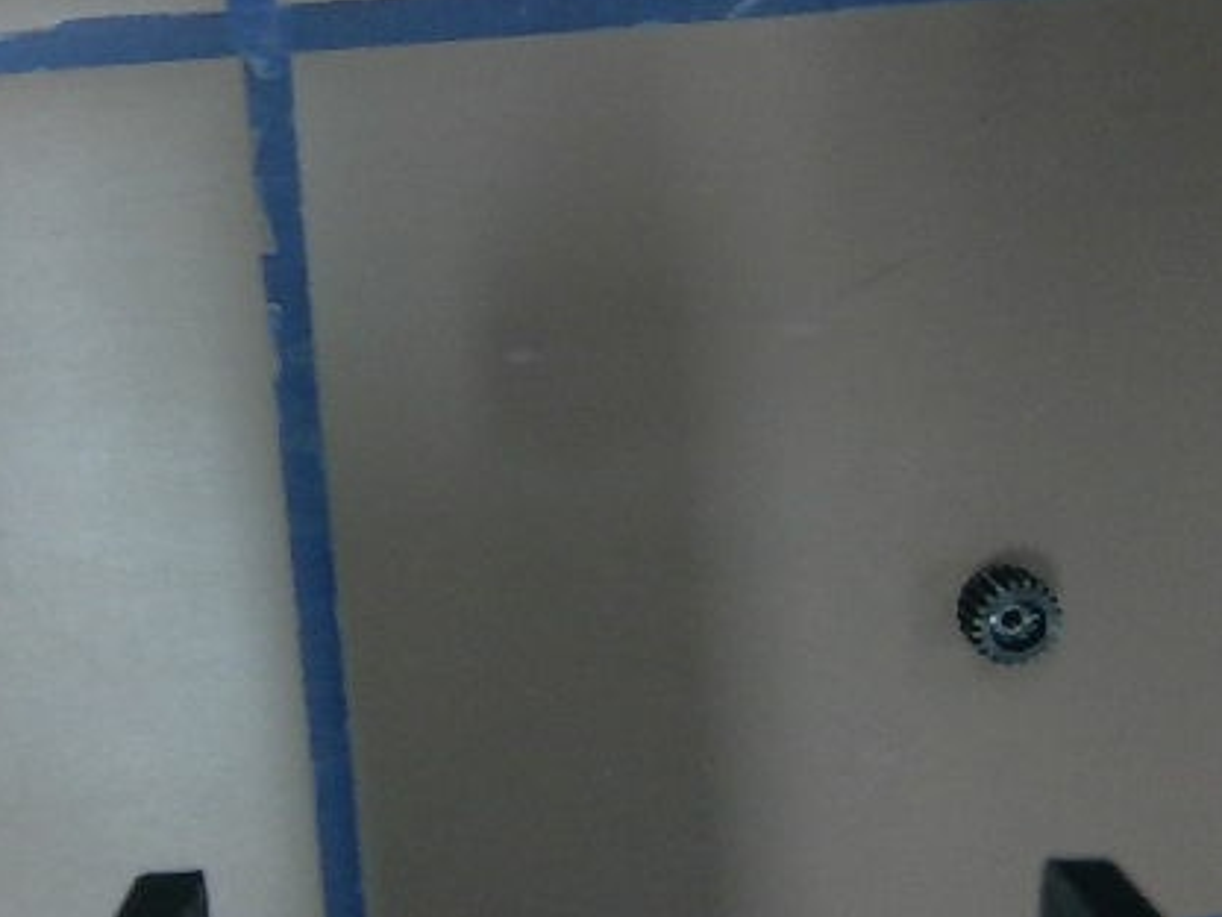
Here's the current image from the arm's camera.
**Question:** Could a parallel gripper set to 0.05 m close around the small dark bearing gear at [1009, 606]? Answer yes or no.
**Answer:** yes

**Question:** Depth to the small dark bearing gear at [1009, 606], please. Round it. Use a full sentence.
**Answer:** The distance between the lens and the small dark bearing gear at [1009, 606] is 0.32 m.

